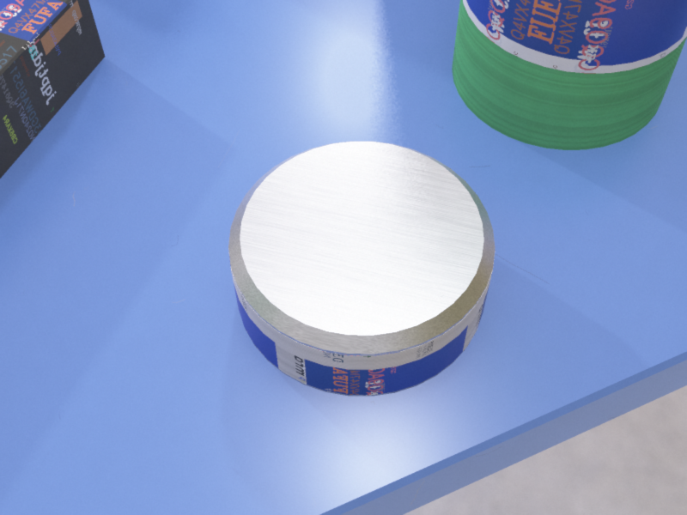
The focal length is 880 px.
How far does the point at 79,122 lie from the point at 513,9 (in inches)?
6.93

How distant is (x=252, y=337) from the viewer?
287 mm

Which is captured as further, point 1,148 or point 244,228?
point 1,148

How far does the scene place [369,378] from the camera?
0.27 metres

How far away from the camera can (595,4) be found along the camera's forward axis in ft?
0.95

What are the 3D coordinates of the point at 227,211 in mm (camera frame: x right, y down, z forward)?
(-43, -17, 329)

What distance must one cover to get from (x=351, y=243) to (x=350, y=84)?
114 mm

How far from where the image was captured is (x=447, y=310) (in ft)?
0.86

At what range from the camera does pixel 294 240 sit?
0.28 meters

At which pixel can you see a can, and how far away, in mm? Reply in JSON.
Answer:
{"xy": [361, 267], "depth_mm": 271}

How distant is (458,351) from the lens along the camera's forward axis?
283mm

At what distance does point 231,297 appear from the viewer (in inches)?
12.09

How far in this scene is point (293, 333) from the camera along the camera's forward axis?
261 mm

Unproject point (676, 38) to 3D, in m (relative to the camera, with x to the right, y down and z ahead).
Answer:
(0.119, -0.078, 0.315)

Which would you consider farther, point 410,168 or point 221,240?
point 221,240

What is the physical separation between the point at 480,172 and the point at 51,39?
173 mm

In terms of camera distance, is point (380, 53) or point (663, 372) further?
point (380, 53)
